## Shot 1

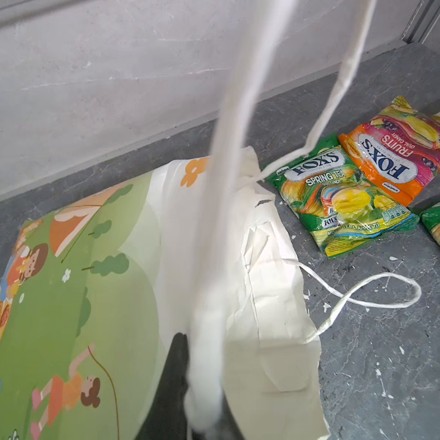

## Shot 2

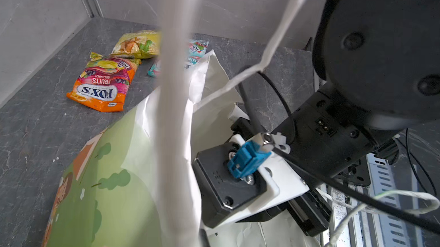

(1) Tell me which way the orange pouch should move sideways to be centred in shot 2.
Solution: Right
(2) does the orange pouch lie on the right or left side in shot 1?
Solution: Right
